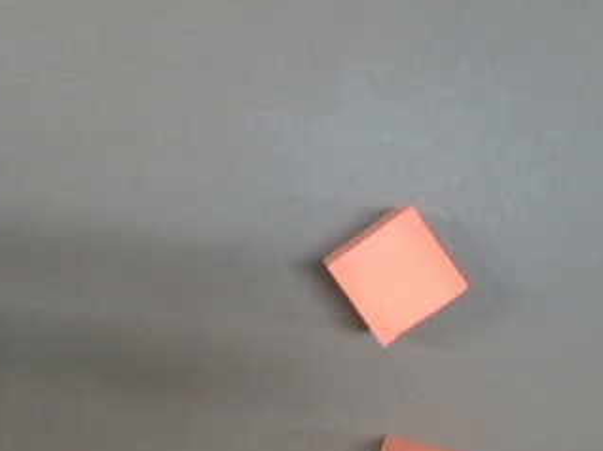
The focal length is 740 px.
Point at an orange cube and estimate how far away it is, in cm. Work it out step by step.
Location: (391, 270)
Opposite edges: (364, 229), (427, 317)
Size in the image = √((427 - 364)² + (317 - 229)²) = 108 px
True size ≈ 6.4 cm
Depth = focal length · true size / size in the image = 740 · 6.4 / 108 = 43.9 cm
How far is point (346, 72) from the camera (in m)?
0.489
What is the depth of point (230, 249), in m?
0.500
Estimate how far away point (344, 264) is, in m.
0.438
